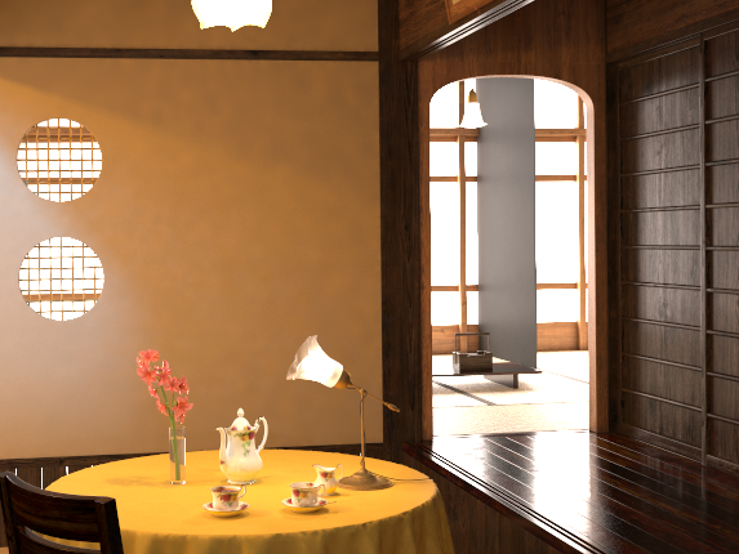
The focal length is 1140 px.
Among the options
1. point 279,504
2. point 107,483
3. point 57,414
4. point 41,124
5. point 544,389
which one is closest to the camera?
point 279,504

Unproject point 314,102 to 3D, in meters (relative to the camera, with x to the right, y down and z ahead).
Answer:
(-0.29, -0.91, 5.91)

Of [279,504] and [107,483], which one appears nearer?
[279,504]

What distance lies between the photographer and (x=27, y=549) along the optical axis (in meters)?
2.67

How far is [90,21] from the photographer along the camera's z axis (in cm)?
561

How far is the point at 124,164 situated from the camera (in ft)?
18.6

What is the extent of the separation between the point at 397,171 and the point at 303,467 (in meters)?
2.29

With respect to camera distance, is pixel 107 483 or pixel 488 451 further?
pixel 488 451

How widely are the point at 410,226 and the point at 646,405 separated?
153 cm

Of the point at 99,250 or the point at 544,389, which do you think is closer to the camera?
the point at 99,250

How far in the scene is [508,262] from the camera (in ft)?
32.5

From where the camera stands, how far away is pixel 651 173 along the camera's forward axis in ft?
19.6

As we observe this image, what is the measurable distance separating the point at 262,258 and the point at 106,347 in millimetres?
915

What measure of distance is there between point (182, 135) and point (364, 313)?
1.32m

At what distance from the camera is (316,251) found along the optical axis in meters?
5.94

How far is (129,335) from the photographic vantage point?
5709 mm

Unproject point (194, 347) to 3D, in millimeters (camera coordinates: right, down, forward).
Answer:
(-896, 359, 5791)

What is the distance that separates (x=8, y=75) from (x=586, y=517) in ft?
11.2

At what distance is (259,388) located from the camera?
5.89 metres

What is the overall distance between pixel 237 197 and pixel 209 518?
8.89 feet

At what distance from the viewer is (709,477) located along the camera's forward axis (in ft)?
17.1

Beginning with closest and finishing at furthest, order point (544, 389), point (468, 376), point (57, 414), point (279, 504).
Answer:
point (279, 504), point (57, 414), point (544, 389), point (468, 376)

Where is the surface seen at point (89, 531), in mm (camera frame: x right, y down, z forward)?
(-620, 565, 2498)
